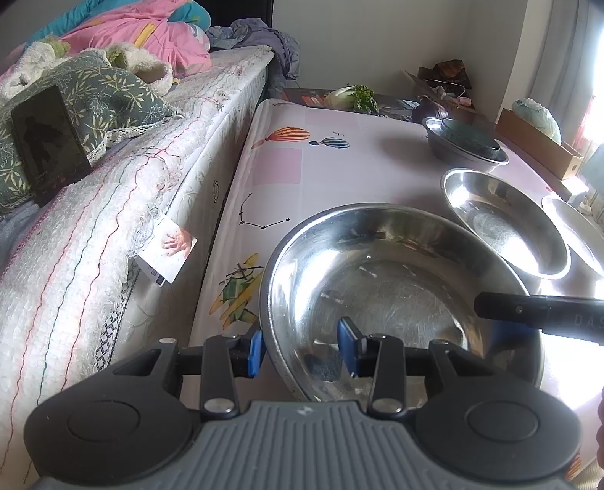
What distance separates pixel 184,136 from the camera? ~29.7 cm.
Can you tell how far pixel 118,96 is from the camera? ~27.4 cm.
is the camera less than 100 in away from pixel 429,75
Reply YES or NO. YES.
